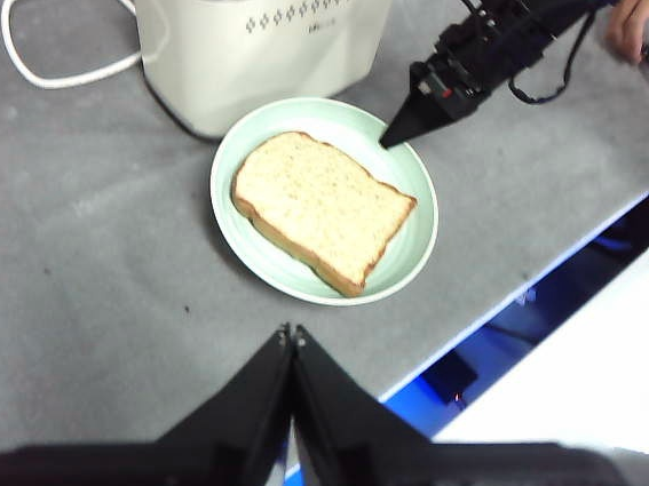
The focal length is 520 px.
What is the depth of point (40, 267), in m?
0.448
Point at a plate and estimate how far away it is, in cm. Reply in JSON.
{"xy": [409, 248], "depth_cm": 47.5}
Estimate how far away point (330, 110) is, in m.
0.527
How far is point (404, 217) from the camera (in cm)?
49.0
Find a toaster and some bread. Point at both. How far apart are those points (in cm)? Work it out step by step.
Toaster: pixel (259, 31), depth ≈ 43.6 cm
Bread: pixel (319, 206), depth ≈ 47.5 cm
Gap across the image ≈ 15.4 cm
Depth gap = 47.5 - 43.6 = 3.9 cm
Straight-line distance = √(gap across the image² + depth gap²) = √(15.4² + 3.9²) = 15.9 cm
